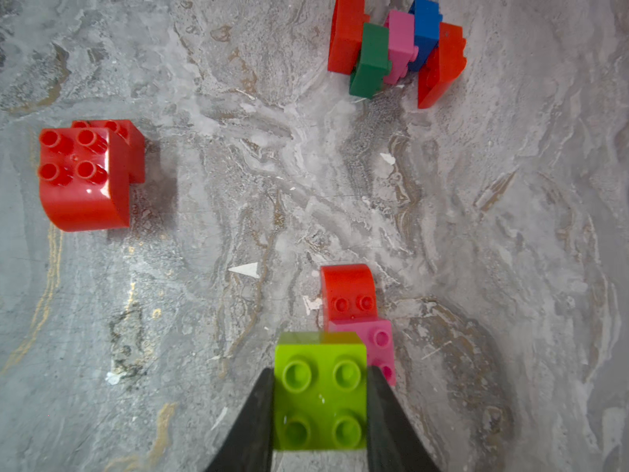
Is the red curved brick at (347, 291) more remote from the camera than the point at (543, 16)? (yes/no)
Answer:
No.
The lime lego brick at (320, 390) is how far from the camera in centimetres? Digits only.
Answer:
8.8
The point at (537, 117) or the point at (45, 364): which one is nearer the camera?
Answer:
point at (45, 364)
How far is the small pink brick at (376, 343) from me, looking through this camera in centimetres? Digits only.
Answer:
14.3
